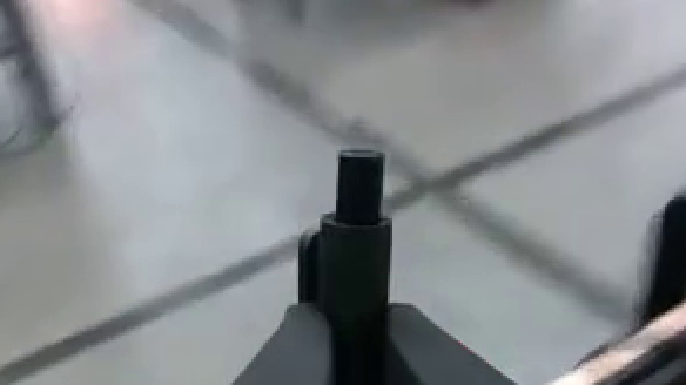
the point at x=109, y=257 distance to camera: 2.1 meters
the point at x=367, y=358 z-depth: 0.1 meters
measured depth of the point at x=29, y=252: 2.1 meters
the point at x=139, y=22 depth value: 3.7 meters
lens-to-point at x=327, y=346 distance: 0.1 meters
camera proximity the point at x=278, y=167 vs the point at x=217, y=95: the point at x=278, y=167
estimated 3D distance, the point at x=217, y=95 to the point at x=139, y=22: 1.1 meters
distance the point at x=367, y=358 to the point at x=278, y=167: 2.3 meters
